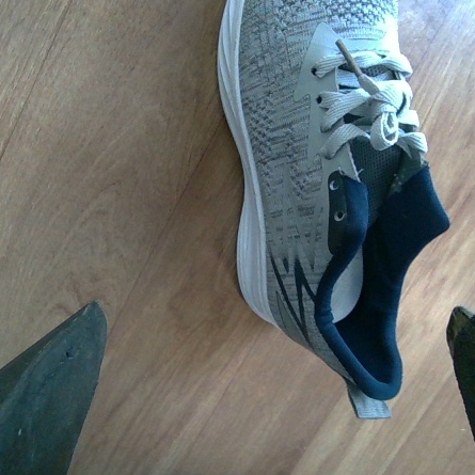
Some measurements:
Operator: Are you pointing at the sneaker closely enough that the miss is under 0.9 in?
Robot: no
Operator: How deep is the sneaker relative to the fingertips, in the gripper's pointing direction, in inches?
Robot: 3.7 in
